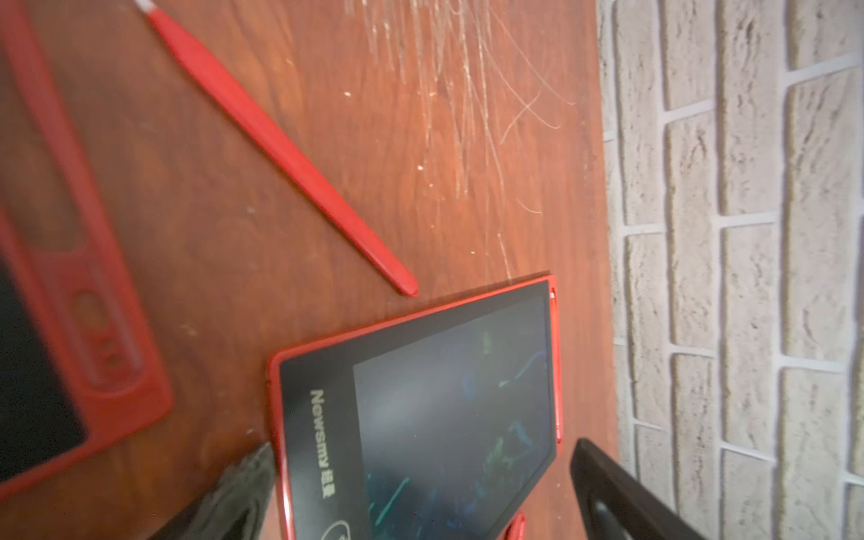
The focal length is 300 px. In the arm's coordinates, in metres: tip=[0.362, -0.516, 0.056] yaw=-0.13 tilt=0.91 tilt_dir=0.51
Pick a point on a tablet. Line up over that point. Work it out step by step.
Tablet: pixel (420, 411)
Where the gripper would land: (368, 419)
Gap right in the image ~ 0.028 m
Gap up in the image ~ -0.005 m, ignoring height (the point only appears above the landing spot because of the viewpoint)
Image right, in the arm's axes = (cos(yaw), sin(yaw)) = (cos(-0.13), sin(-0.13)) = (0.992, -0.130)
Image up, in the arm's axes = (-sin(yaw), cos(yaw)) = (0.130, 0.992)
Move = gap right * image right + gap up * image up = 0.028 * (0.992, -0.130) + (-0.005) * (0.130, 0.992) = (0.027, -0.009) m
Target = tip + move = (0.362, -0.516) + (0.027, -0.009) = (0.389, -0.525) m
Distance to move = sqrt(0.027**2 + (-0.009)**2) = 0.028 m
Already lined up (within 0.02 m)? 0.028 >= 0.02, so no
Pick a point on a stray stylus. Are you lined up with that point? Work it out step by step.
Stray stylus: pixel (281, 150)
Where the gripper would land: (368, 419)
Gap right in the image ~ -0.033 m
Gap up in the image ~ 0.086 m
Image right, in the arm's axes = (cos(yaw), sin(yaw)) = (cos(-0.13), sin(-0.13)) = (0.992, -0.130)
Image up, in the arm's axes = (-sin(yaw), cos(yaw)) = (0.130, 0.992)
Move = gap right * image right + gap up * image up = -0.033 * (0.992, -0.130) + 0.086 * (0.130, 0.992) = (-0.022, 0.090) m
Target = tip + move = (0.362, -0.516) + (-0.022, 0.090) = (0.340, -0.426) m
Distance to move = sqrt((-0.022)**2 + 0.090**2) = 0.093 m
Lined up (within 0.02 m)? 0.093 >= 0.02, so no
